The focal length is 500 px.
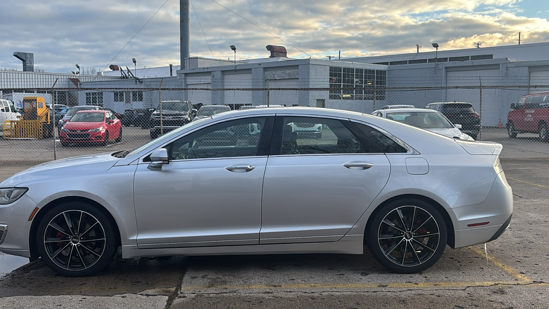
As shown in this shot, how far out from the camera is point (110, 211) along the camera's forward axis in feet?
14.6

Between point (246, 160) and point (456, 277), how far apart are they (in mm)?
2210

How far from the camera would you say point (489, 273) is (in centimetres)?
476

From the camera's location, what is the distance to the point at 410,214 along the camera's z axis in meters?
4.63

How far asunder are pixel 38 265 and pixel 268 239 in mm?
2421

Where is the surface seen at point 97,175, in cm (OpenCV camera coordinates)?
(-158, 19, 448)

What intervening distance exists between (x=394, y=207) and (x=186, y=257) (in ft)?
7.31

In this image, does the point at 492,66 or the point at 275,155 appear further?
the point at 492,66

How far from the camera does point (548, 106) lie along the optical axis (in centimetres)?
2039

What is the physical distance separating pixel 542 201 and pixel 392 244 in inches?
186

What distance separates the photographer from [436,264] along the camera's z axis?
506cm

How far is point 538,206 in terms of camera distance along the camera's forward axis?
25.3 feet

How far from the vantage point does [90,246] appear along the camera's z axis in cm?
457

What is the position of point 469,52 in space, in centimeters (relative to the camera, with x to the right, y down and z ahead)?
(1812, -953, 4742)

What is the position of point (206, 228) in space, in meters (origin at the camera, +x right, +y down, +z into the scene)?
(-0.60, 0.66, 4.48)

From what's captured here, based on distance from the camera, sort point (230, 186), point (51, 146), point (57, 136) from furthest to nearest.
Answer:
point (57, 136) > point (51, 146) > point (230, 186)

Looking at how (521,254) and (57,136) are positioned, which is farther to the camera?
(57,136)

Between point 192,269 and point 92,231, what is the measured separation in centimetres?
101

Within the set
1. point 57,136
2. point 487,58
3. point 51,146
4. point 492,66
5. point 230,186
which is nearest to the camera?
point 230,186

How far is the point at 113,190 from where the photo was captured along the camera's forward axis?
4436 millimetres

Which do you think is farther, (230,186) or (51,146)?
(51,146)

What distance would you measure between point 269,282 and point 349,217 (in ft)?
3.01

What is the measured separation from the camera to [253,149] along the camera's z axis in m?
4.61
